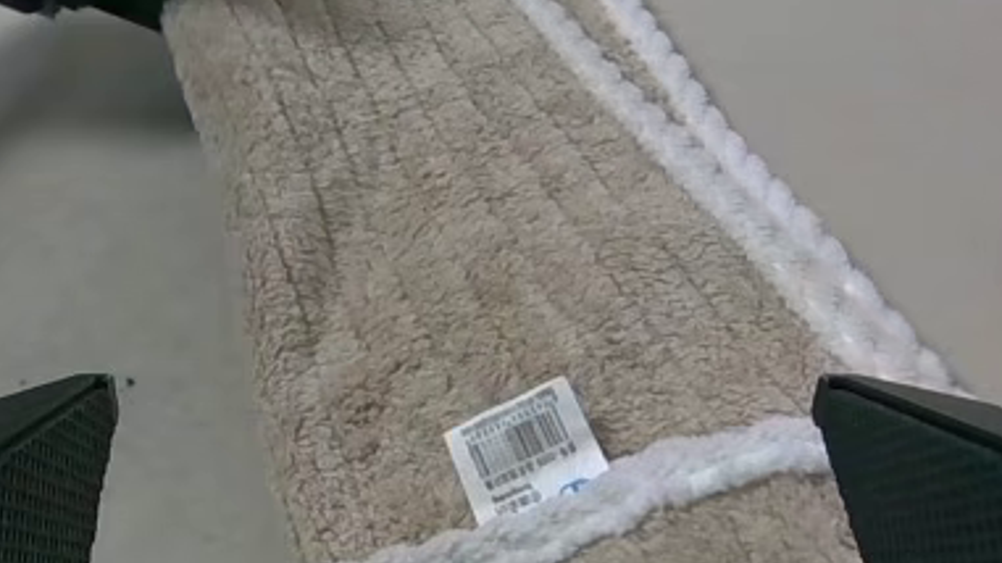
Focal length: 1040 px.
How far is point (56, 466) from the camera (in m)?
0.09
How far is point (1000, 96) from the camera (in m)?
0.22
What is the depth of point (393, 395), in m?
0.21
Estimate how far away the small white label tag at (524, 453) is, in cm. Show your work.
Real span: about 2.5 cm
Endpoints: (465, 481), (589, 423)
Span in pixels = sqrt((589 - 465)^2 + (481 - 423)^2) = 137 px
Distance from the camera = focal length * real span / span in pixels = 1040 * 2.5 / 137 = 19.0 cm
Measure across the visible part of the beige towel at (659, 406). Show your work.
Real span: about 12.2 cm
Endpoints: (274, 466), (936, 364)
Span in pixels = sqrt((936 - 274)^2 + (466 - 364)^2) = 670 px
